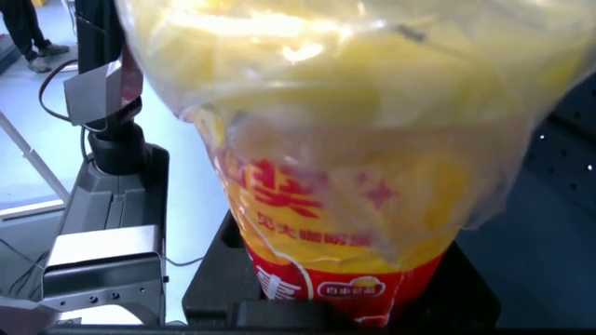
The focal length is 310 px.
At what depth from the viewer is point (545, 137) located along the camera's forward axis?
296mm

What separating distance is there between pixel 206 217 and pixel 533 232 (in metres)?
1.147

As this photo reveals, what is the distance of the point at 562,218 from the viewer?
0.276m

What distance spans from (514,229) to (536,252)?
0.025 m

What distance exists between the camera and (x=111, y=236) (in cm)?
40.1

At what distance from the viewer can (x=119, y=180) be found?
0.460 metres

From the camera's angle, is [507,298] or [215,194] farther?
[215,194]

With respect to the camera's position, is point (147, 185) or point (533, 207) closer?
point (533, 207)

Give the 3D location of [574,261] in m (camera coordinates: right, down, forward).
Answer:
(0.241, 0.084, 0.263)

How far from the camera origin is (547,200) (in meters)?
0.288

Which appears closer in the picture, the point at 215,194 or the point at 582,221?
the point at 582,221

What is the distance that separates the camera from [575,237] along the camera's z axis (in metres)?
0.268

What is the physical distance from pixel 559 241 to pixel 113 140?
1.776ft

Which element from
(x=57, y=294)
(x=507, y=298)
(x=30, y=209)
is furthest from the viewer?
(x=30, y=209)

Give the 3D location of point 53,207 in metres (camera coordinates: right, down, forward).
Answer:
(-1.020, 0.172, 1.254)

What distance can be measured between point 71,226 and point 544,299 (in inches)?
20.99

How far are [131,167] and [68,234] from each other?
0.122 metres

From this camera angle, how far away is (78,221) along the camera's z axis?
1.365 ft

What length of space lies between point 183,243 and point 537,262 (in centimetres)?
113.0

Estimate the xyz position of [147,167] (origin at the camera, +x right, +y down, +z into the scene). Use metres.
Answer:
(-0.240, 0.002, 0.485)

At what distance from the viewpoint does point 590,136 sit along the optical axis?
0.859 ft

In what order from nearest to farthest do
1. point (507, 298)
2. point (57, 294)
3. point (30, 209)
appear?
point (507, 298), point (57, 294), point (30, 209)

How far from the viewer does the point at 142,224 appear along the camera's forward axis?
417 millimetres
